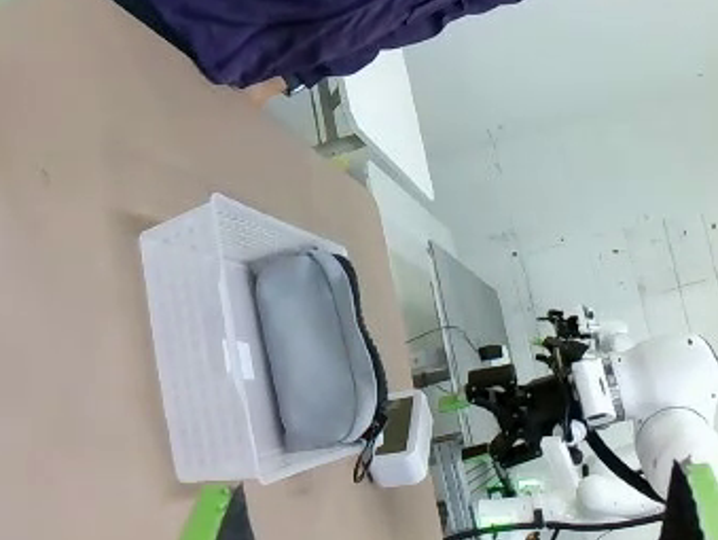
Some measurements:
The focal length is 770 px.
Operator: camera to point (530, 424) distance pls
Answer in a sentence.
Robot: That's 892 mm.
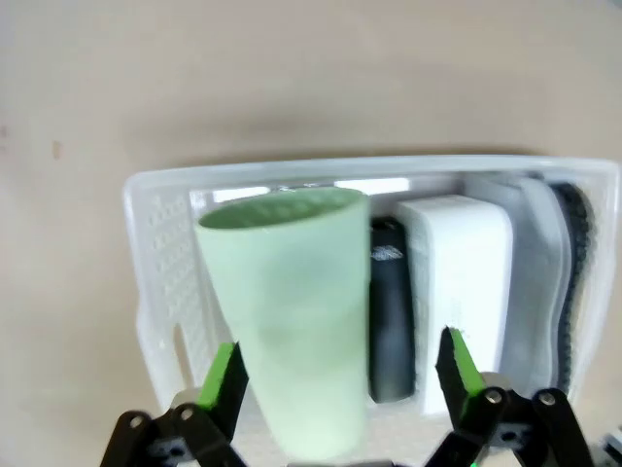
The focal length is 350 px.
Operator: camera to point (505, 73) distance pls
Answer in a sentence.
Robot: That's 228 mm.
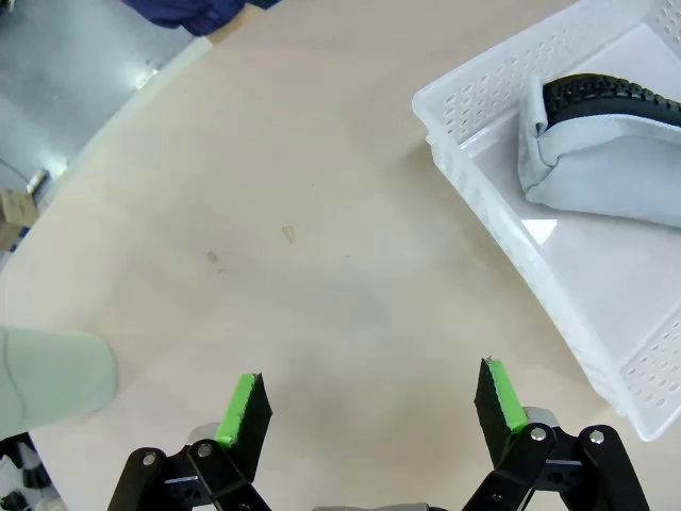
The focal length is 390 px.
Operator: camera to point (386, 79) distance pls
Answer in a sentence.
Robot: That's 263 mm.
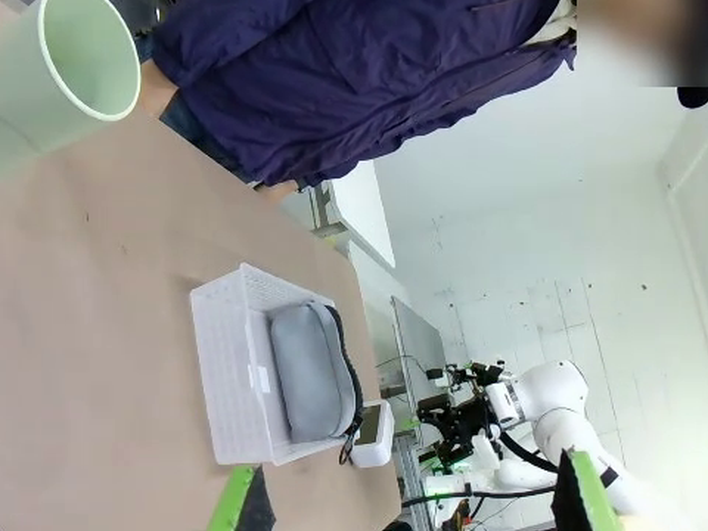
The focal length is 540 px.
Operator: camera to point (366, 435) distance pls
Answer in a sentence.
Robot: That's 907 mm.
